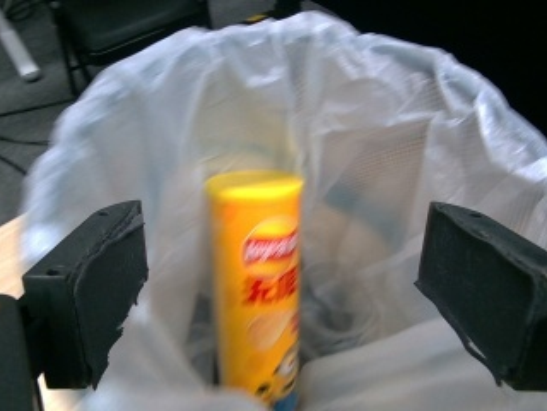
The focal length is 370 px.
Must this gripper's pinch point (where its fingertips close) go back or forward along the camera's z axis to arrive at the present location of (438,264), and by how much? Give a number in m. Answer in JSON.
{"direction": "back", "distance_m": 0.020}

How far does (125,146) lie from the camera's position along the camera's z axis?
7.56 inches

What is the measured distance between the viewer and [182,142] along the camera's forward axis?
0.222 metres

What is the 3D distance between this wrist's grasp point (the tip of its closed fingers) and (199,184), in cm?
14.3

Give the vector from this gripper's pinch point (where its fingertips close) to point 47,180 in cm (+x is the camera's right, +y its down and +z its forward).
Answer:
(-9.8, -1.8, 3.6)

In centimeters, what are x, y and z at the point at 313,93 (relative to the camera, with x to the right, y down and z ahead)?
(2.4, -6.8, 22.7)

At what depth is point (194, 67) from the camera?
203mm

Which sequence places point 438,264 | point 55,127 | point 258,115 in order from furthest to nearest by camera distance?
1. point 55,127
2. point 258,115
3. point 438,264

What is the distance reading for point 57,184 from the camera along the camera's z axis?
0.499 feet

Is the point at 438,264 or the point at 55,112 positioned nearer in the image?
the point at 438,264

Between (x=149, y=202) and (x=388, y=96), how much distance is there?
0.506ft

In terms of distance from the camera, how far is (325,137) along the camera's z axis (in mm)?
239

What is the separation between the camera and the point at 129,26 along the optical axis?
3.312ft

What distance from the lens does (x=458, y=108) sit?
203 mm

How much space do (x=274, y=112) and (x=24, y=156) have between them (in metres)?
1.372

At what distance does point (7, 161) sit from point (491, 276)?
1546mm

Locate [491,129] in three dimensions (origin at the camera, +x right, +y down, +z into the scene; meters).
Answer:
(0.111, -0.039, 0.194)

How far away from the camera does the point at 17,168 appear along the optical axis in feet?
4.076

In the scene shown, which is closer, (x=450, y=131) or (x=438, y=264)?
(x=438, y=264)

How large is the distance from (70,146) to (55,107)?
1504 millimetres

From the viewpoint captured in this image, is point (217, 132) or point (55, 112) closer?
point (217, 132)

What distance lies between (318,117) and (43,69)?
169.9 cm

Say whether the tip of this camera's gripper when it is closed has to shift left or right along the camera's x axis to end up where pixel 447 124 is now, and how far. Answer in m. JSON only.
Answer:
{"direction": "right", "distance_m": 0.091}

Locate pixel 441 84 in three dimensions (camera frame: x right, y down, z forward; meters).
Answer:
(0.091, -0.065, 0.206)

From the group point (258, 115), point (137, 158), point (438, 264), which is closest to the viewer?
point (438, 264)

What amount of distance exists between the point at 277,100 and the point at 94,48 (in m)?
0.965

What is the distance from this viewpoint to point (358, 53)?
215 mm
